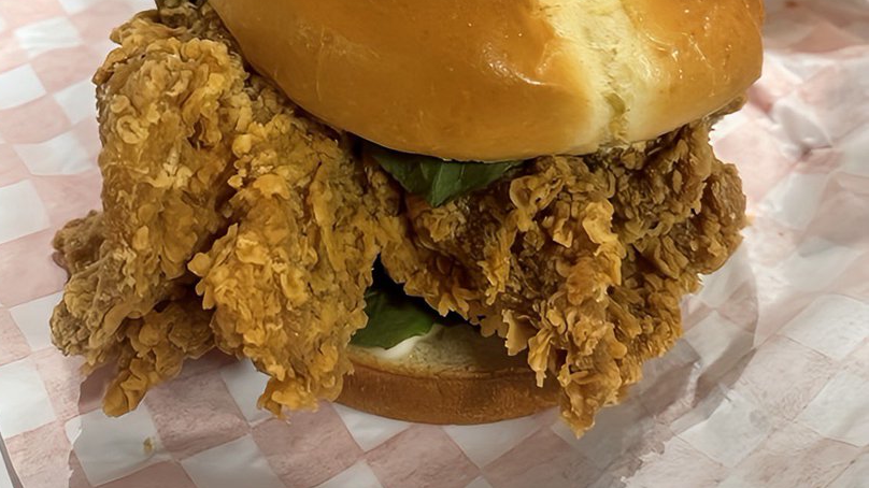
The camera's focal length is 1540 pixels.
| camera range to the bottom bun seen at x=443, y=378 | 31.8 centimeters |
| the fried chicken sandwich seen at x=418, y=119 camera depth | 28.8 centimeters |
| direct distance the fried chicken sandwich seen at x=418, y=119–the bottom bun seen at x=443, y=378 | 6.3 centimeters |
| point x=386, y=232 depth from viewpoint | 30.4 centimeters |
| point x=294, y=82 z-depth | 29.5 centimeters |
